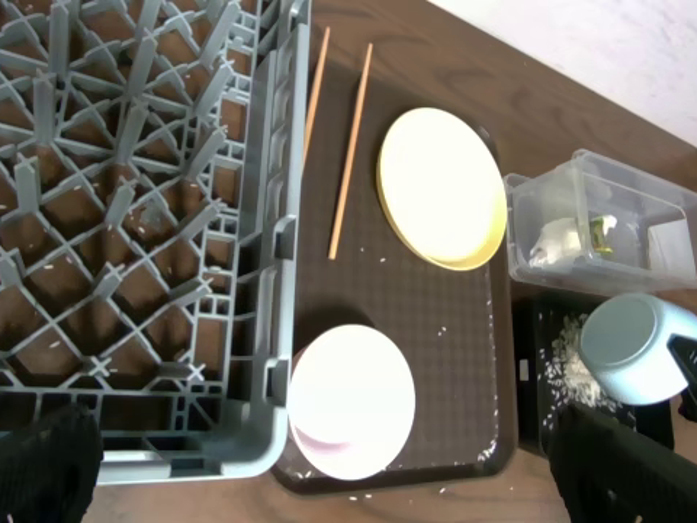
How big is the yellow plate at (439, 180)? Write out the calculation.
Physical span ≈ 18.1 cm
Edge pixels: (420, 109), (460, 268)
Span in pixels = √((460 − 420)² + (268 − 109)²) = 164 px
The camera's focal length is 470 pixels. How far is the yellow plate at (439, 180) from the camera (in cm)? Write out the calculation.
Depth = focal length × physical span / span in pixels = 470 × 18.1 / 164 = 51.9 cm
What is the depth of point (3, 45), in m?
0.333
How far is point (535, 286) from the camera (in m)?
0.582
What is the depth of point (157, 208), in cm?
36.4
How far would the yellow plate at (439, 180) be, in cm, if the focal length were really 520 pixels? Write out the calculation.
Depth = focal length × physical span / span in pixels = 520 × 18.1 / 164 = 57.4 cm
